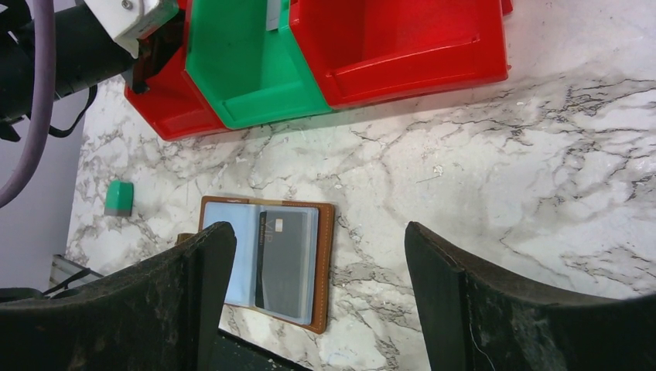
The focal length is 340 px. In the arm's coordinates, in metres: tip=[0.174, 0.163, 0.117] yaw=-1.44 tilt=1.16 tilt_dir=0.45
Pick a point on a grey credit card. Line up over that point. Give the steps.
Grey credit card: pixel (281, 282)
Going straight down, the gripper lands at: (414, 236)
Error right in the picture: about -0.116 m
Error up in the picture: about -0.035 m
Picture right, in the arm's axes = (cos(yaw), sin(yaw)) = (cos(-1.44), sin(-1.44)) = (0.130, -0.991)
Picture up, in the arm's axes = (-sin(yaw), cos(yaw)) = (0.991, 0.130)
Move = error right * picture right + error up * picture up = -0.116 * (0.130, -0.991) + (-0.035) * (0.991, 0.130) = (-0.050, 0.110) m
Target = tip + move = (0.174, 0.163) + (-0.050, 0.110) = (0.124, 0.273) m
Length of the move = sqrt((-0.050)^2 + 0.110^2) = 0.121 m
Lined up already (within 0.02 m)? 0.121 >= 0.02, so no
